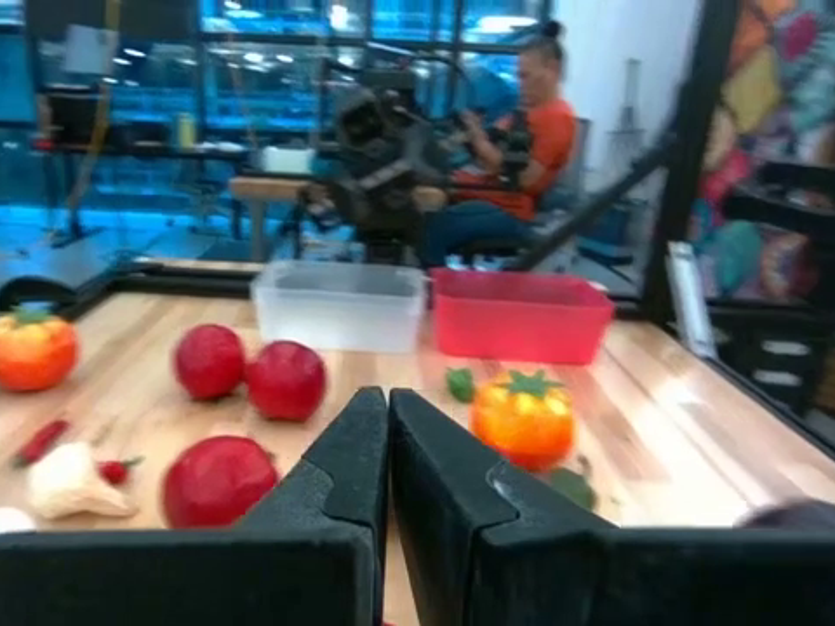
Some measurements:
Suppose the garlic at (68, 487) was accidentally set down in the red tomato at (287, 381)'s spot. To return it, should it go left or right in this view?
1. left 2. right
1
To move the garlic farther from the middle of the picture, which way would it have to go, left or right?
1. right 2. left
2
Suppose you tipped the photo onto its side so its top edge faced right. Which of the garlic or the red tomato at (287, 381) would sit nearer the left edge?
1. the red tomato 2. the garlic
2
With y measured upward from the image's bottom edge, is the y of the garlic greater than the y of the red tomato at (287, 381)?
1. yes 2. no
2
